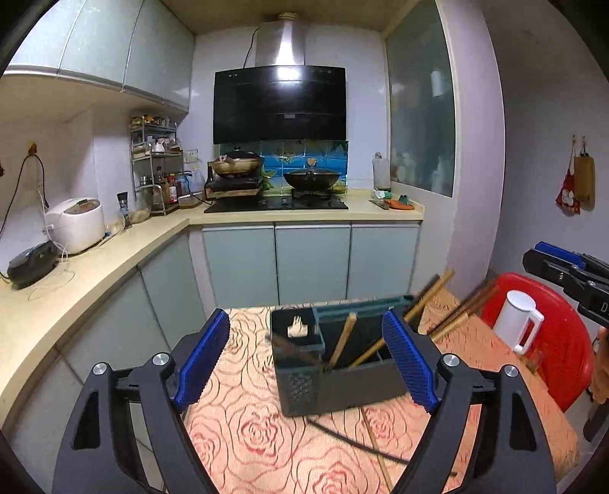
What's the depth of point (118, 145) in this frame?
842 millimeters.

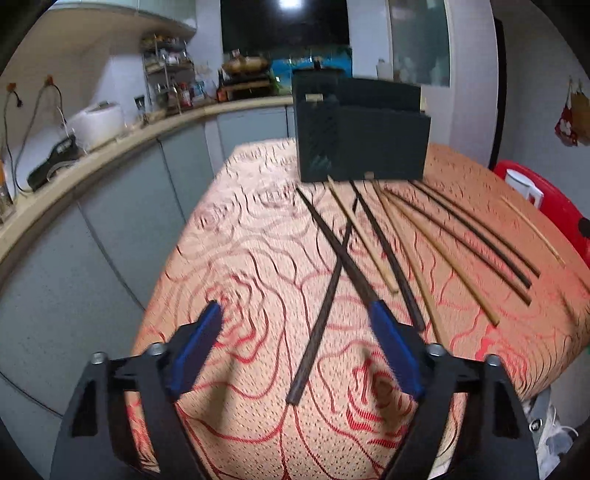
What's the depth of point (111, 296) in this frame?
444 millimeters.

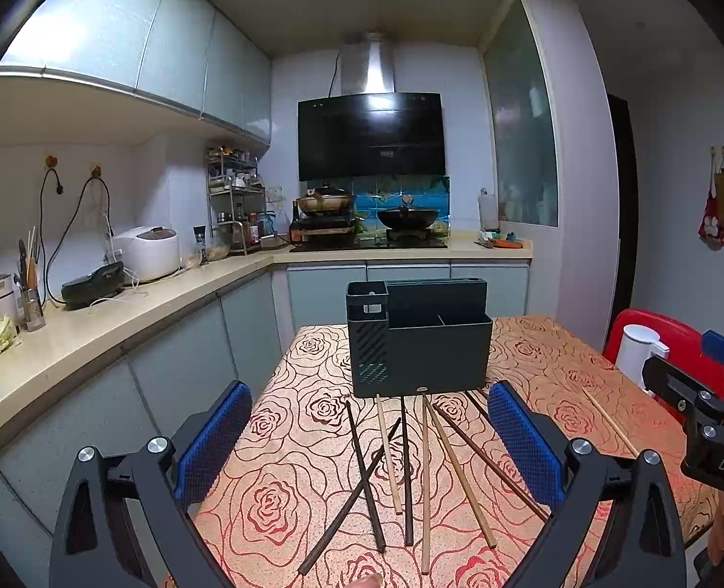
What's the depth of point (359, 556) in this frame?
180 millimeters.

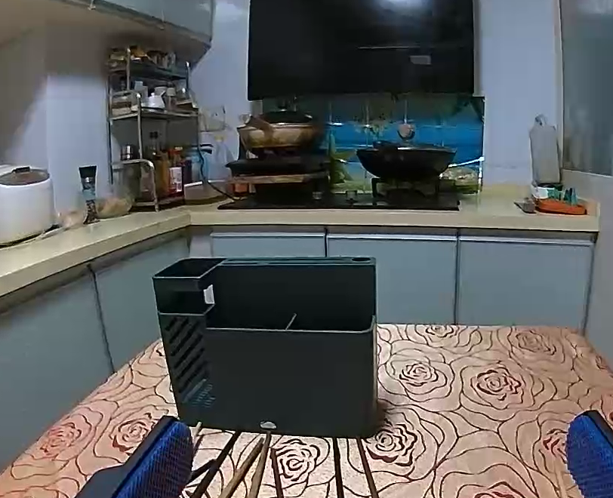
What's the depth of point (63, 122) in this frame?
1338 millimeters.

